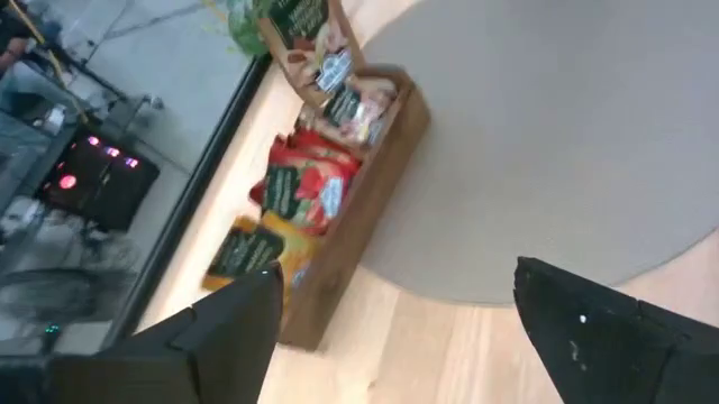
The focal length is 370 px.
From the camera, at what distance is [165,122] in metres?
2.46

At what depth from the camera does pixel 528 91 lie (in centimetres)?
31.3

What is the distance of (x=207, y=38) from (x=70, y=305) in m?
2.19

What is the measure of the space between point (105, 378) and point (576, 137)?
1.021ft

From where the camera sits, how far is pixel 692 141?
9.36 inches

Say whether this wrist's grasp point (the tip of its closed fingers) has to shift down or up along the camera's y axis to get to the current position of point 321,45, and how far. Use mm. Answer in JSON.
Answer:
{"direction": "up", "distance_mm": 118}

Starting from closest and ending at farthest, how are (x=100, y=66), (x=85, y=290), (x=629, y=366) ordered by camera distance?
1. (x=629, y=366)
2. (x=85, y=290)
3. (x=100, y=66)

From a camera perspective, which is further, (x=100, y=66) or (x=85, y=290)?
(x=100, y=66)

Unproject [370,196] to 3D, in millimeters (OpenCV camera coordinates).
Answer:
(6, -7, 307)

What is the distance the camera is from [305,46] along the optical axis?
0.721 feet

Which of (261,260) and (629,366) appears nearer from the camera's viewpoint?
(629,366)

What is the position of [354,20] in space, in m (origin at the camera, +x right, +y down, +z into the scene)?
(-0.011, -0.249, 0.488)

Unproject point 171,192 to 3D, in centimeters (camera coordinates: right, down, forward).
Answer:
(-108.4, -7.3, 205.1)

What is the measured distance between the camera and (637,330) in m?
0.06

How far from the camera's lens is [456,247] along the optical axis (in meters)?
0.28

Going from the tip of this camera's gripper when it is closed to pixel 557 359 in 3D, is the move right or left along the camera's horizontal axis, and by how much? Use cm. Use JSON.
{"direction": "right", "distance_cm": 3.6}

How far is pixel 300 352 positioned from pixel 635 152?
29.5 cm

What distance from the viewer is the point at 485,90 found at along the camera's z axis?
33.5 centimetres

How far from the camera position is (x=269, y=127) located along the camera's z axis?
0.47 m

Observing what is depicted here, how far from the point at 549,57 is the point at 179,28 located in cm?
362.3

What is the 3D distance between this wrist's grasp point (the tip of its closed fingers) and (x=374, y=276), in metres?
0.20

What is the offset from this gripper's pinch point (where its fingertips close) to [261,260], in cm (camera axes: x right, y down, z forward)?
(-8.4, 2.2, 15.6)

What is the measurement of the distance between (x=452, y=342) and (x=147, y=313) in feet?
1.15

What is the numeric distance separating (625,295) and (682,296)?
7.25 inches

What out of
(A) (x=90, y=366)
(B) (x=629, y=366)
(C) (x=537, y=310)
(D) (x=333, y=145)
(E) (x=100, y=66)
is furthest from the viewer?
(E) (x=100, y=66)

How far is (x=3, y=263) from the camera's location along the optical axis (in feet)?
7.37
